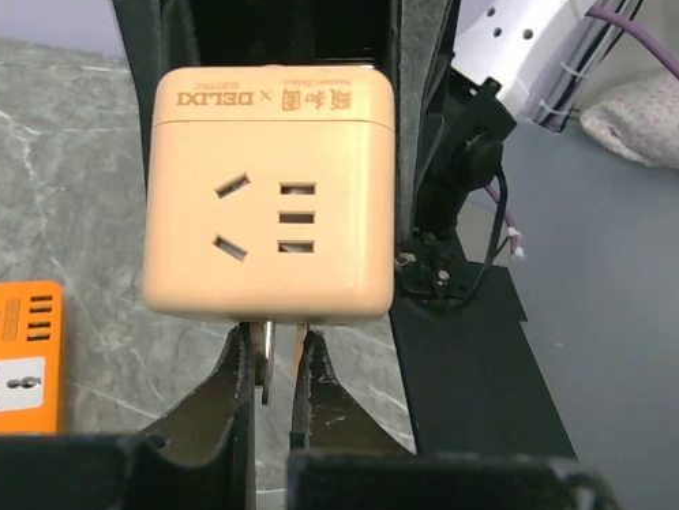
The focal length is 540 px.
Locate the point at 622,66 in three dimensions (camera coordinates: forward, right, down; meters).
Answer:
(0.736, 0.373, -0.249)

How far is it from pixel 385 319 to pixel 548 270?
192 millimetres

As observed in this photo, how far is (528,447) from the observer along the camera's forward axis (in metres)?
0.372

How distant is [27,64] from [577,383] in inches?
24.99

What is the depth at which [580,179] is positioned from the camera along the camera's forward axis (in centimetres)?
67.3

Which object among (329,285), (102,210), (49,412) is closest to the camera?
(329,285)

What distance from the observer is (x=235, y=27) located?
6.44 inches

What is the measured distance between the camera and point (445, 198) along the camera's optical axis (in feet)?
1.537

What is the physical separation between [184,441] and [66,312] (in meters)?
0.334

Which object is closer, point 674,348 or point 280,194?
point 280,194

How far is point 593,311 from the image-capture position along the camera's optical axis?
1.627 ft

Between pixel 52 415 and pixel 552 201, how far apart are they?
1.790 ft

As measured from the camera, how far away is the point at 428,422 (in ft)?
1.211

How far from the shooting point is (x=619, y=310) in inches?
19.91

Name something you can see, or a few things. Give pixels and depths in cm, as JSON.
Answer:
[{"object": "plug", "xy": [266, 355], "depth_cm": 12.4}, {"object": "orange power strip", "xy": [10, 360], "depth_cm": 29.3}, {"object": "peach cube socket", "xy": [269, 184], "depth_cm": 11.6}]

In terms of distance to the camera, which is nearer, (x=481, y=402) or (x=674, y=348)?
(x=481, y=402)

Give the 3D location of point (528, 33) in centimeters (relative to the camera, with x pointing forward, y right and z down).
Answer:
(39.8, 13.5, -15.9)

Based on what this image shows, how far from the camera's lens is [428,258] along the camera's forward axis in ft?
1.570
